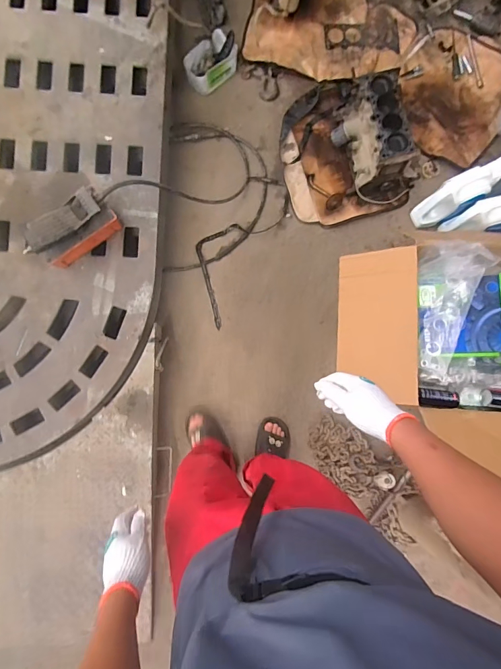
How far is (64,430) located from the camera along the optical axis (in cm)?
124.0

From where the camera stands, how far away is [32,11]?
1258mm

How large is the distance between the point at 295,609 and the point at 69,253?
114.6 cm

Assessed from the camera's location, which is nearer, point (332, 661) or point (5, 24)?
point (332, 661)

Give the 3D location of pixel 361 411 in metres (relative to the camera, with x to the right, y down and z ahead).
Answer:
(0.170, 0.117, 0.576)

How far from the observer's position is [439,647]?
10.40 inches

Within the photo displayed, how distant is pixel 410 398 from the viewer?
1.090m

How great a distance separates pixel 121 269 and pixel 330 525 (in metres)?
1.013

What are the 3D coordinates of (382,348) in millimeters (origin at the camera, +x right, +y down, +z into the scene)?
(397, 41, 1128)

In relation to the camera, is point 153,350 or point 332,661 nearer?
point 332,661

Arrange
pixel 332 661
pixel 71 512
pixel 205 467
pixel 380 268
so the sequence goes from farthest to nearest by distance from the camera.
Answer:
pixel 71 512 > pixel 380 268 > pixel 205 467 > pixel 332 661

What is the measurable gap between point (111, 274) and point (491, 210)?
52.67 inches

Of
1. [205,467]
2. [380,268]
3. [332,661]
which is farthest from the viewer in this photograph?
[380,268]

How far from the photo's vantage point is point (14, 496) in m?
1.229

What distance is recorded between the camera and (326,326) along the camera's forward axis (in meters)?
1.470

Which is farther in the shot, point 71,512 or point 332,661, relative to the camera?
point 71,512

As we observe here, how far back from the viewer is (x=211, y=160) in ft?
4.917

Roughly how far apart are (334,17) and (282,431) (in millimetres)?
1807

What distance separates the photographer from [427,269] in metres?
1.161

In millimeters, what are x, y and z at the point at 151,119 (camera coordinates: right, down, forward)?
(-332, -721, 1265)

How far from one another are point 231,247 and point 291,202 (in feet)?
0.983

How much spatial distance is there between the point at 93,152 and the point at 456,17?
1.669m

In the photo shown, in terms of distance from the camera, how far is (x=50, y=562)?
127.8 centimetres
